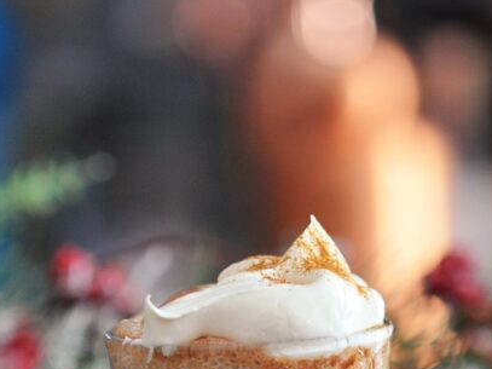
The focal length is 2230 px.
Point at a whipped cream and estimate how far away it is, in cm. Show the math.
Position in the image: (275, 304)
Endpoints: (144, 321), (376, 292)
Span in pixels = √((376 − 144)² + (321 − 292)²) = 234 px
True span ≈ 6.7 cm
Distance from the camera = focal length × true span ÷ span in pixels = 2230 × 6.7 ÷ 234 = 63.9 cm
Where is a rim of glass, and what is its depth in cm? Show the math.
Position in the image: (281, 345)
Endpoints: (104, 340), (389, 338)
Span in pixels = √((389 − 104)² + (340 − 338)²) = 285 px
True span ≈ 8.3 cm
Distance from the camera = focal length × true span ÷ span in pixels = 2230 × 8.3 ÷ 285 = 64.9 cm
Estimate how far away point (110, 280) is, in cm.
87.9
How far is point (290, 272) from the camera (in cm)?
65.5
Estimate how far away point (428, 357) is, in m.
0.90
